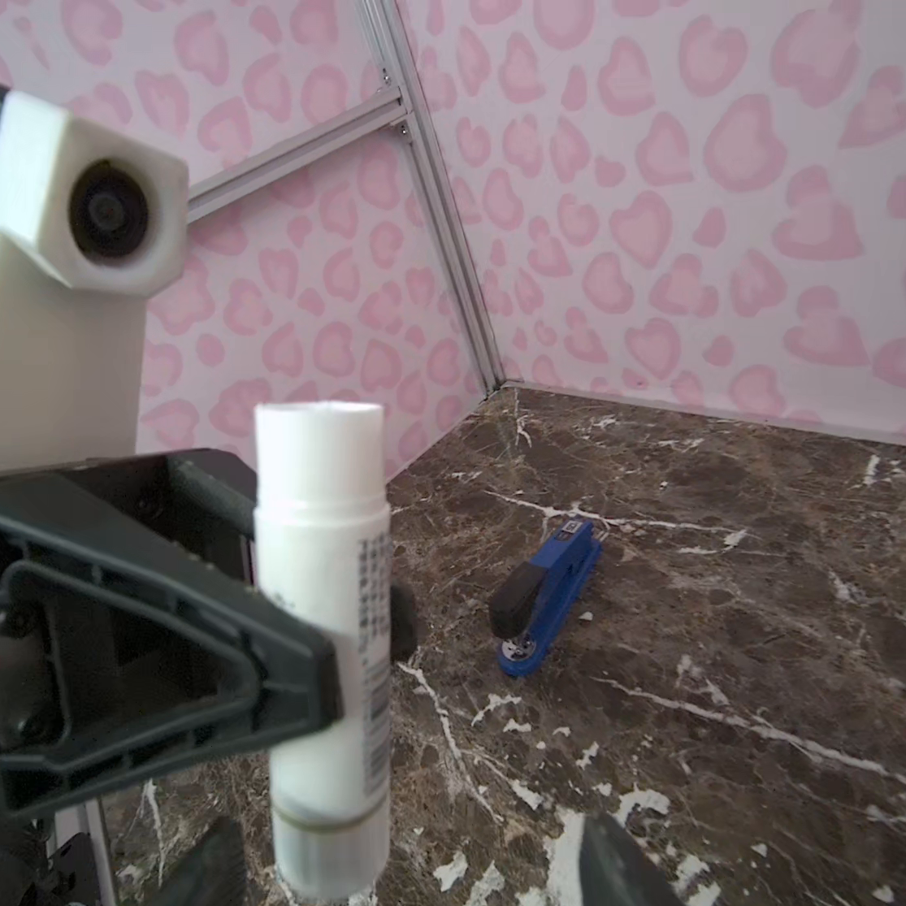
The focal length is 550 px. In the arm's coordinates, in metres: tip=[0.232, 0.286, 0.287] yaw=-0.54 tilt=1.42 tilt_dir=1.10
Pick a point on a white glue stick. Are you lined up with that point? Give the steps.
White glue stick: at (316, 473)
Where the gripper would land, going straight down: below the image
Error right in the image ≈ 0.004 m
Error up in the image ≈ 0.029 m
Image right, in the arm's axes = (cos(yaw), sin(yaw)) = (cos(-0.54), sin(-0.54)) = (0.858, -0.514)
Image up, in the arm's axes = (-sin(yaw), cos(yaw)) = (0.514, 0.858)
Move = error right × image right + error up × image up = 0.004 × (0.858, -0.514) + 0.029 × (0.514, 0.858) = (0.018, 0.023) m
New position = tip + move = (0.232, 0.286) + (0.018, 0.023) = (0.250, 0.309) m
Length of the move = √(0.018² + 0.023²) = 0.029 m
Lined up (within 0.02 m)? 0.029 ≥ 0.02, so no
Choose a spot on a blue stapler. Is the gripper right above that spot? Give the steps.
Blue stapler: at (548, 595)
Where the gripper would land, going straight down: below the image
Error right in the image ≈ 0.017 m
Error up in the image ≈ 0.281 m
Image right, in the arm's axes = (cos(yaw), sin(yaw)) = (cos(-0.54), sin(-0.54)) = (0.858, -0.514)
Image up, in the arm's axes = (-sin(yaw), cos(yaw)) = (0.514, 0.858)
Move = error right × image right + error up × image up = 0.017 × (0.858, -0.514) + 0.281 × (0.514, 0.858) = (0.159, 0.232) m
New position = tip + move = (0.232, 0.286) + (0.159, 0.232) = (0.391, 0.518) m
Length of the move = √(0.159² + 0.232²) = 0.281 m
Lined up (within 0.02 m)? 0.281 ≥ 0.02, so no
